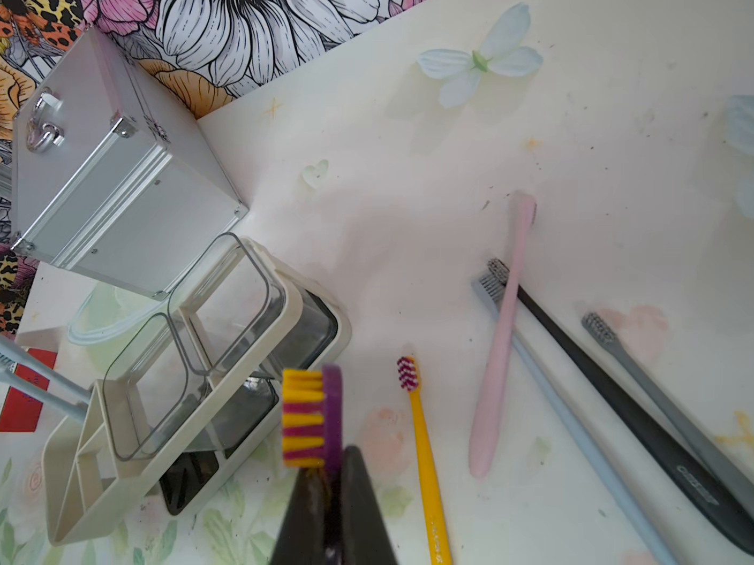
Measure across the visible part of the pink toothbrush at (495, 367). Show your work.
Physical size ~ 19.5 cm
Edges: (477, 477), (524, 194)
Size in the image = sqrt((524 - 477)**2 + (477 - 194)**2) = 287 px
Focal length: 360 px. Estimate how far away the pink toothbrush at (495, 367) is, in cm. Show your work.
Distance from the camera = focal length * physical size / size in the image = 360 * 19.5 / 287 = 24.5 cm
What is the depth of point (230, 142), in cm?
49.6
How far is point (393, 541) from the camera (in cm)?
24.6
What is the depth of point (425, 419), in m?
0.26
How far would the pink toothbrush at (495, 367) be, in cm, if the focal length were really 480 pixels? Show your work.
Distance from the camera = focal length * physical size / size in the image = 480 * 19.5 / 287 = 32.6 cm
